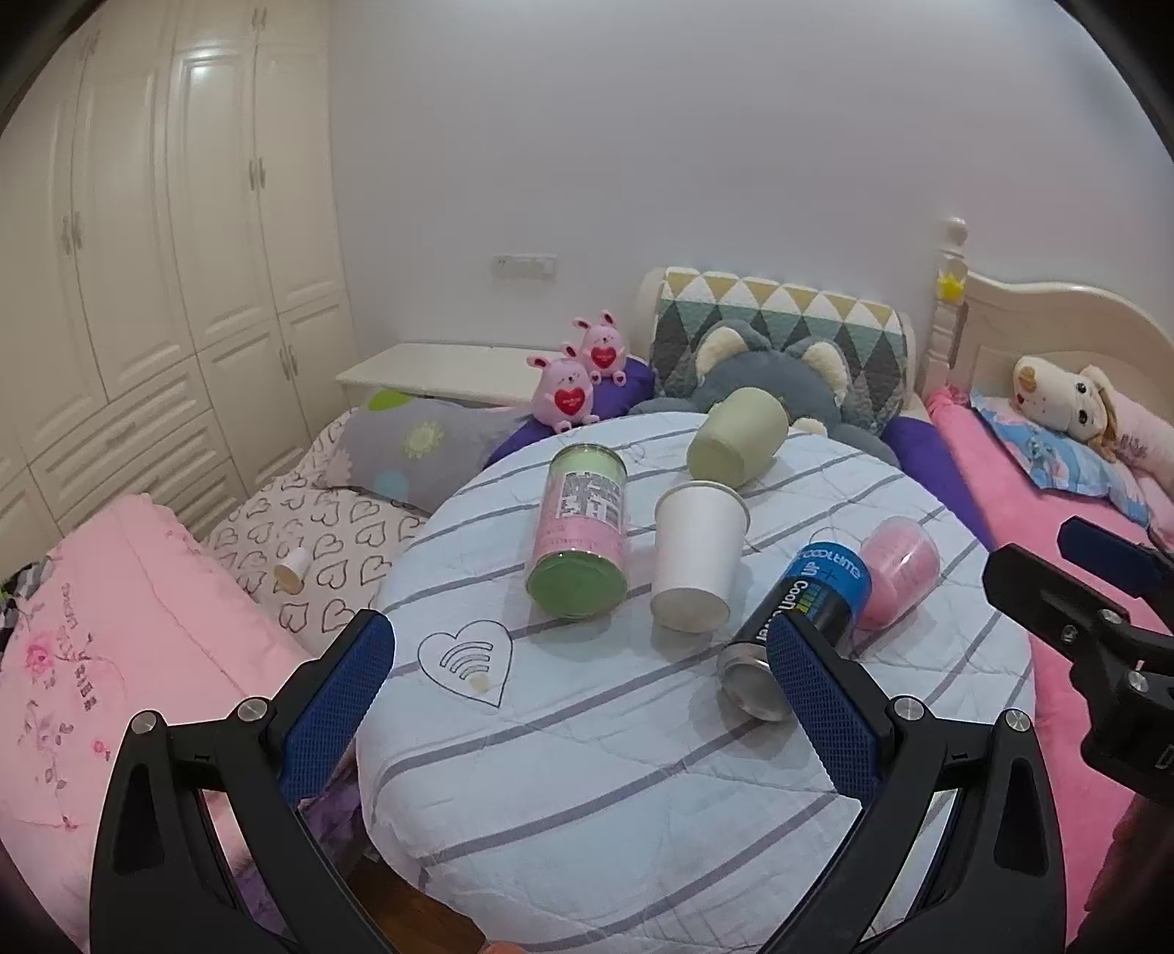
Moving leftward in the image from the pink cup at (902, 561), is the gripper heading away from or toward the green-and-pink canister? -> toward
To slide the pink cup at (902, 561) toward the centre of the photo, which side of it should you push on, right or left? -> right
